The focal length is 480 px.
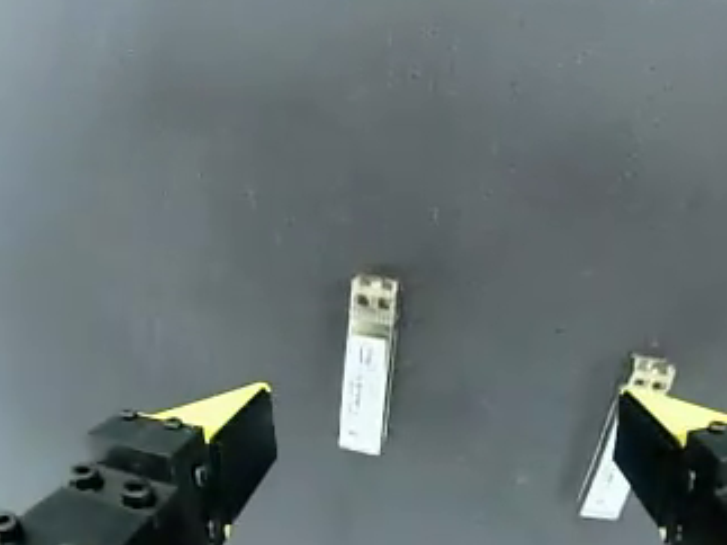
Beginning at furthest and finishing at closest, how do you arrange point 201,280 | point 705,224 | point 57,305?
point 57,305
point 201,280
point 705,224

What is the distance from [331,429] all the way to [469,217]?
84 millimetres

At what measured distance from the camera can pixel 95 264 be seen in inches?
7.16

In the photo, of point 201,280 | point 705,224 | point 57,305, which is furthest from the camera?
point 57,305

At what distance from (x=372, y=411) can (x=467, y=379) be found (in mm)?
31

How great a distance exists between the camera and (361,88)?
14.9 centimetres

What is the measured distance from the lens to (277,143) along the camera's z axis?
0.158m

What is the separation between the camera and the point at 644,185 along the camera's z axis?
12.7cm

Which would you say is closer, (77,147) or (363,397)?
(363,397)

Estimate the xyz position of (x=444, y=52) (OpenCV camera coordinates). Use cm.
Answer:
(2.5, -7.2, 14.2)

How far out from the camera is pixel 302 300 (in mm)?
157

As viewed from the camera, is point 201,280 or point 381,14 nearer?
point 381,14

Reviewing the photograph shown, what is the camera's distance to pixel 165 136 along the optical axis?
17.0 cm

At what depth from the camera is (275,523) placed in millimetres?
164

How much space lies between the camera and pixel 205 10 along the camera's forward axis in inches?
6.51

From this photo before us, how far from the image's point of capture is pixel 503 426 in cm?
14.1

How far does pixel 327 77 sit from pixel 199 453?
0.125 meters

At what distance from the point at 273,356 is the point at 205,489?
0.084 m

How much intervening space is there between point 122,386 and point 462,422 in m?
0.139

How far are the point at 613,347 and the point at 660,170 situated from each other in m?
0.059

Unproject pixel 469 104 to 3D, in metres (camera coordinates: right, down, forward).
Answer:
(0.033, -0.053, 0.140)

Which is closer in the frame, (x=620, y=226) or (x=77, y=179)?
(x=620, y=226)

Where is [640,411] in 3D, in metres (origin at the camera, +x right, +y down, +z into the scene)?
(0.060, 0.033, 0.089)
